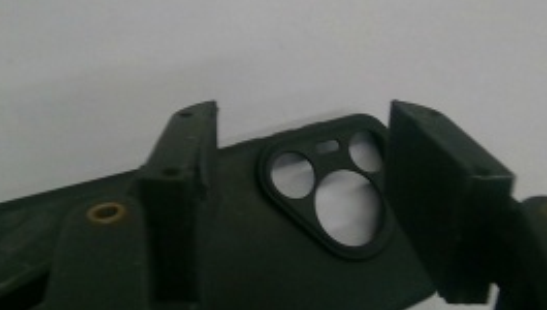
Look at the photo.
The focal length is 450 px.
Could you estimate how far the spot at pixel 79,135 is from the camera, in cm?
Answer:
15.9
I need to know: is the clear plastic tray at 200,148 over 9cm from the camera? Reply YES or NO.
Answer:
Not in view
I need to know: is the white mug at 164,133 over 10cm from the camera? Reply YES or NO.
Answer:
Not in frame
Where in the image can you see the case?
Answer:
316,226
